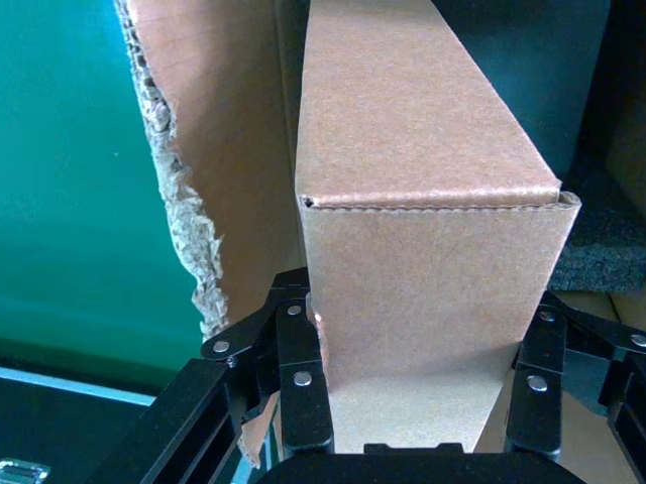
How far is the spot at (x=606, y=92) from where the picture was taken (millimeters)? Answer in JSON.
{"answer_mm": 371}

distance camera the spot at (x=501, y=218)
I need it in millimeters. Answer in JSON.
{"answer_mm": 86}

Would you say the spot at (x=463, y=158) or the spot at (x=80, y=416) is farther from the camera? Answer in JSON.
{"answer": "spot at (x=80, y=416)"}

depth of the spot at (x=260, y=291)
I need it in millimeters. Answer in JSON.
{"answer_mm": 260}

